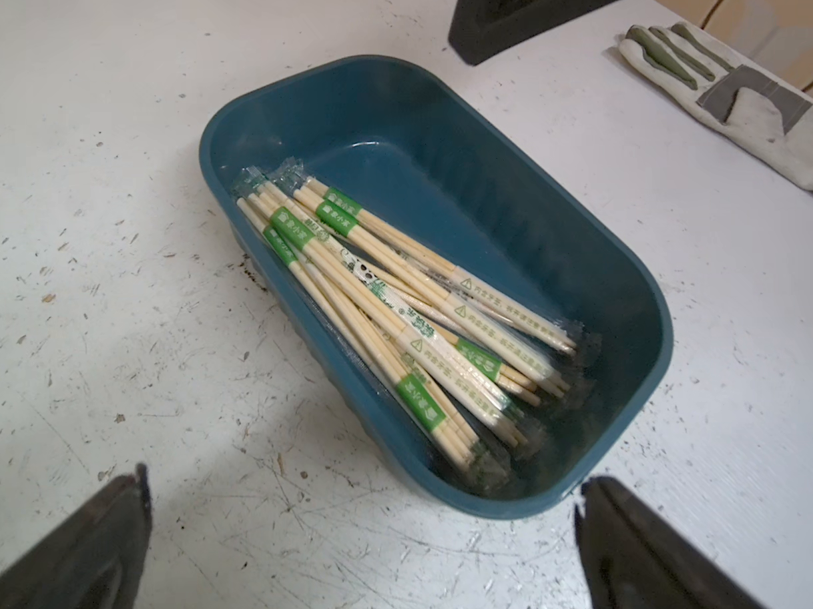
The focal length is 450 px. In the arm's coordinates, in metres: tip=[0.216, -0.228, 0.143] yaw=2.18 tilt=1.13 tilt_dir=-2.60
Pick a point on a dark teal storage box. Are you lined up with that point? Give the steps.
Dark teal storage box: at (383, 132)
Where the gripper would land if lowered straight down: (324, 556)
Offset right in the image ≈ 0.031 m
Offset up in the image ≈ 0.263 m
Image right, in the arm's axes = (cos(yaw), sin(yaw)) = (cos(2.18), sin(2.18)) = (-0.572, 0.820)
Image up, in the arm's axes = (-sin(yaw), cos(yaw)) = (-0.820, -0.572)
Move = offset right * image right + offset up * image up = 0.031 * (-0.572, 0.820) + 0.263 * (-0.820, -0.572) = (-0.233, -0.125) m
New position = tip + move = (0.216, -0.228) + (-0.233, -0.125) = (-0.017, -0.353) m
Length of the move = sqrt((-0.233)^2 + (-0.125)^2) = 0.264 m
Lined up (within 0.02 m)? 0.264 >= 0.02, so no
